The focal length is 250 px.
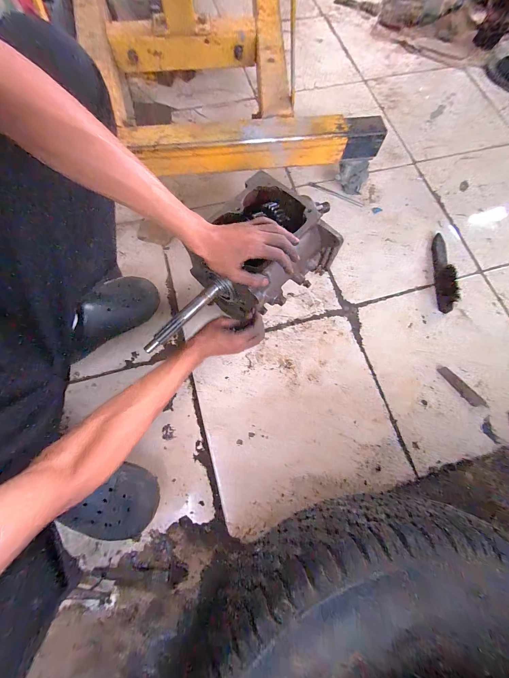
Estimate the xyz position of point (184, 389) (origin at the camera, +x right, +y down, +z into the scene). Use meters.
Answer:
(-0.155, 0.113, 0.553)

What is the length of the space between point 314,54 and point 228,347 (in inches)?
47.55

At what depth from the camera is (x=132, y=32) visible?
0.679 meters

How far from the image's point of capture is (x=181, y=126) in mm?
549

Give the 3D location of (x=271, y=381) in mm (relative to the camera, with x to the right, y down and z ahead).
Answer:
(38, 96, 562)

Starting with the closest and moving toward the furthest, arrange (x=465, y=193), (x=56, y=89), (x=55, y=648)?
(x=56, y=89) → (x=55, y=648) → (x=465, y=193)

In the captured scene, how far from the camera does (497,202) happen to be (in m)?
0.746

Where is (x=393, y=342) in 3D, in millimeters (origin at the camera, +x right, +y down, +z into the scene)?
(336, 9, 602)

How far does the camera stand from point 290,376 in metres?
0.567

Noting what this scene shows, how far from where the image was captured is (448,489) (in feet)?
1.666

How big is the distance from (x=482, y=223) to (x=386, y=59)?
74.6cm

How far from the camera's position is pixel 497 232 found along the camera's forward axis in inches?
27.95

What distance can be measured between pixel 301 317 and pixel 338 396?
0.205m

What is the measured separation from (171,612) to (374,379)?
0.580 metres

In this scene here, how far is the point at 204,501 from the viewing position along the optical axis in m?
0.493

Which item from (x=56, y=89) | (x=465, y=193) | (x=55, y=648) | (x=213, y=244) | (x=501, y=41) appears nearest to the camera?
(x=56, y=89)

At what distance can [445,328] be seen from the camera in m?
0.616

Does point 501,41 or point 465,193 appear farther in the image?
point 501,41

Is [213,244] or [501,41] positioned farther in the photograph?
[501,41]

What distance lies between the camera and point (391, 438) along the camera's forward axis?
0.536 m

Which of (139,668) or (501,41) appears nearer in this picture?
(139,668)

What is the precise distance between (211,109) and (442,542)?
4.155ft

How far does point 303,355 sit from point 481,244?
2.009ft
